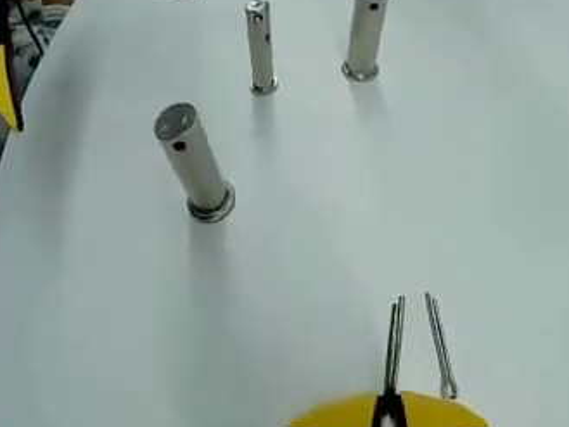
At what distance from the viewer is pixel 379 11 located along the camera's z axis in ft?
0.618

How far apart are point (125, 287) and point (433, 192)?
176mm

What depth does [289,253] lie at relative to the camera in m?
0.182

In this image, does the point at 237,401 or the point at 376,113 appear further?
the point at 376,113

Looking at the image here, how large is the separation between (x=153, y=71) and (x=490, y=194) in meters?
0.255

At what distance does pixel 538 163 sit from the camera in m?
0.199

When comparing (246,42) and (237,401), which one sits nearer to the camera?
(237,401)

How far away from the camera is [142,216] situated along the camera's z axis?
199 mm

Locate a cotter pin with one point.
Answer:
(395, 341)

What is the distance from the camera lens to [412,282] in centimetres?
17.0

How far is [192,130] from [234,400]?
0.383 feet

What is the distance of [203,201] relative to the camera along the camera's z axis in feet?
0.599

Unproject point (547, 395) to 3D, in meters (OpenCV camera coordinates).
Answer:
(0.128, 0.093, 0.133)

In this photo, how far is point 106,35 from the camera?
298 mm

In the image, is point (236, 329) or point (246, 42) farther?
point (246, 42)

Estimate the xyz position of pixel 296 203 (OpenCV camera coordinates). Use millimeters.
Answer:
(6, -6, 195)

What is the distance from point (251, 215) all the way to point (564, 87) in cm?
28.3

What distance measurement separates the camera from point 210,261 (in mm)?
183
